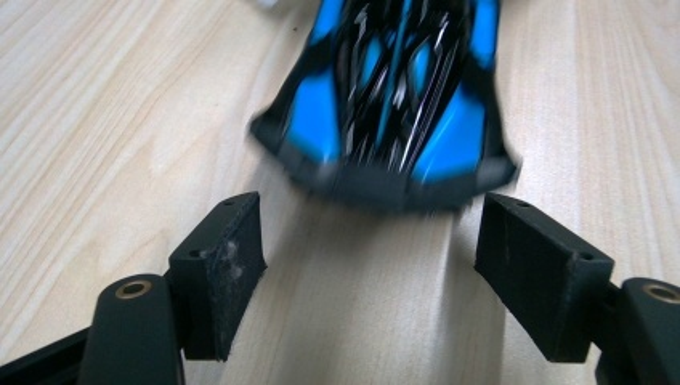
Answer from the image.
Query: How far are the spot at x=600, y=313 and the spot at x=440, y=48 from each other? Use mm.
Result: 80 millimeters
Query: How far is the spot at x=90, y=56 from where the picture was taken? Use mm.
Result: 151 millimeters
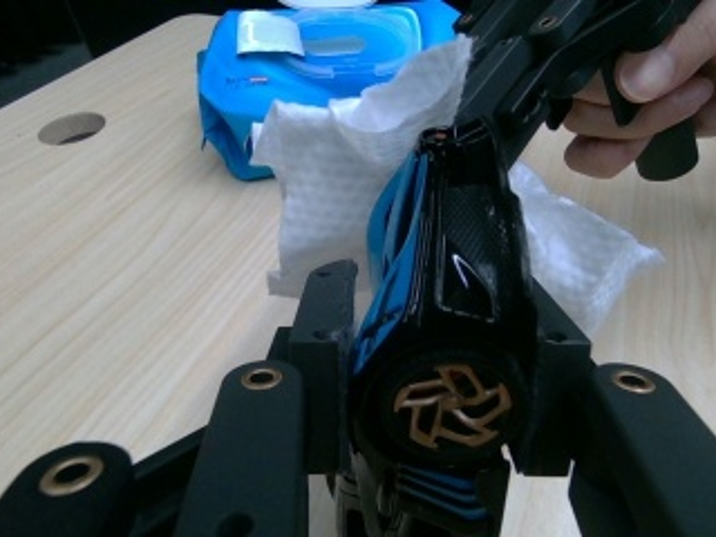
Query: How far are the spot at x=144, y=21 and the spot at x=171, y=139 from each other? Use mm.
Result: 969 millimeters
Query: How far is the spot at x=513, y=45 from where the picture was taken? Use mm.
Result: 127 millimeters
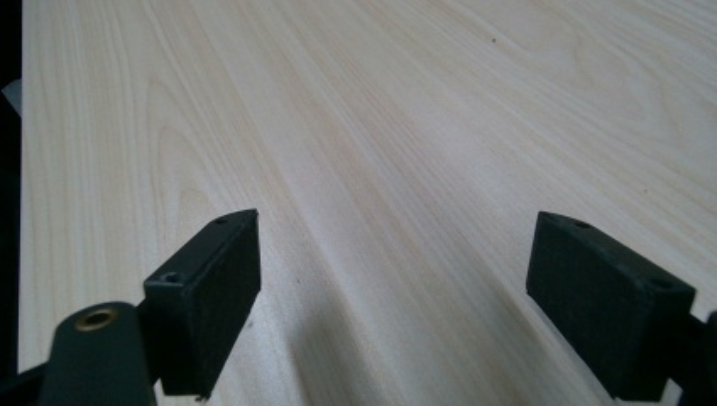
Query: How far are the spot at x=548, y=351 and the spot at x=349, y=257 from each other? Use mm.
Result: 65 millimeters
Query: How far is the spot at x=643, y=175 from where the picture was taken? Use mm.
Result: 125 millimeters
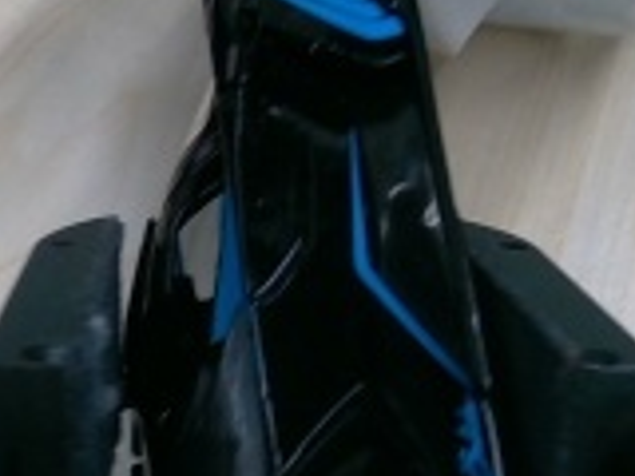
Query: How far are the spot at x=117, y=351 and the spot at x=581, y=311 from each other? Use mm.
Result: 45 millimeters
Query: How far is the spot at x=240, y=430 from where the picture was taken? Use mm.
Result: 79 millimeters
